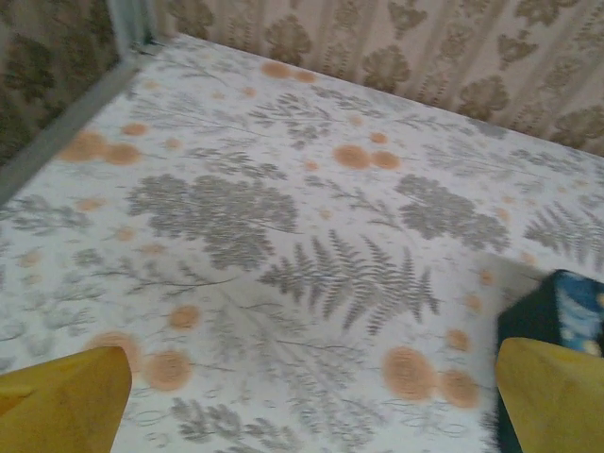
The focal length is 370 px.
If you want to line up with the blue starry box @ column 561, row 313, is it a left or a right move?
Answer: Right.
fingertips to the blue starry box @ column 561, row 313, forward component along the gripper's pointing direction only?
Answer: 12.8 centimetres.
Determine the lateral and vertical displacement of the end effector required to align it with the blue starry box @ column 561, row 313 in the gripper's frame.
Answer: Right: 17.2 centimetres; down: 8.9 centimetres.
